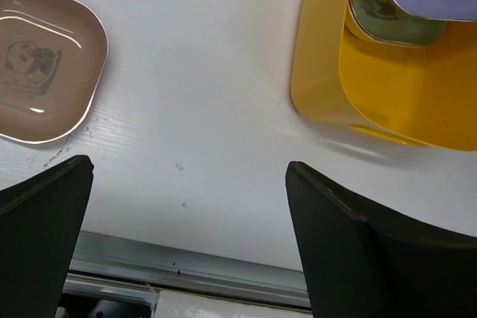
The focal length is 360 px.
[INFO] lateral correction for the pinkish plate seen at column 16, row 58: 178 millimetres to the left.
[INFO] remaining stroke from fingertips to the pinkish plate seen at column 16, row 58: 192 millimetres.
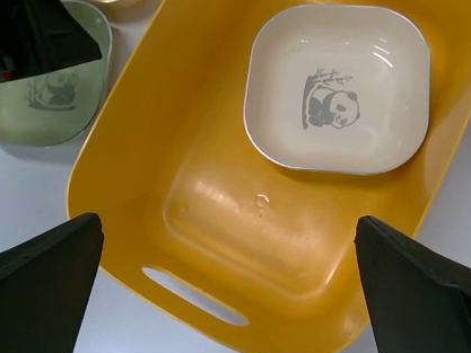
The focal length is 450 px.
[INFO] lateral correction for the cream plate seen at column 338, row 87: 86 millimetres to the right.
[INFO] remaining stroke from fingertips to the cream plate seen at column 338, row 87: 220 millimetres.
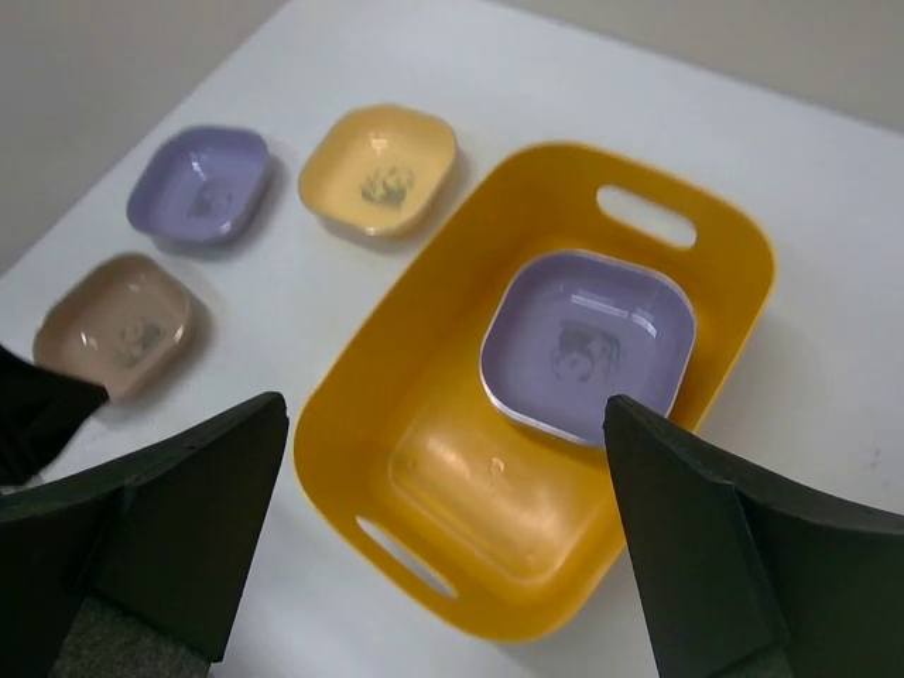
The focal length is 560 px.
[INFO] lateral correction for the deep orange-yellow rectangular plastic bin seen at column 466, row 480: 7 millimetres to the right.
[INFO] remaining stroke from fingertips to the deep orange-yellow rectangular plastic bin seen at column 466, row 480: 109 millimetres.
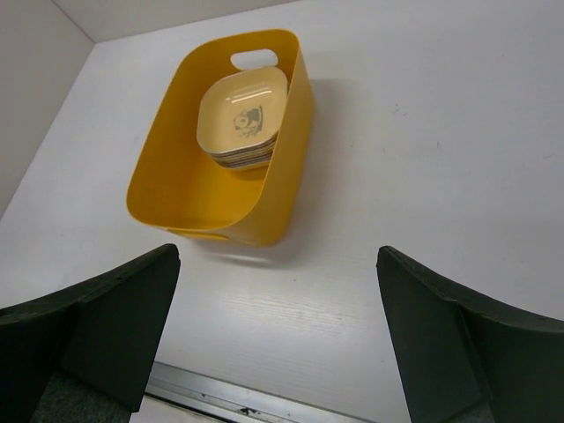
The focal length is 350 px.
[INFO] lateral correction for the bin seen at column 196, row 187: 149 millimetres to the left.
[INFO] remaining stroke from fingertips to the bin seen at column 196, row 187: 306 millimetres.
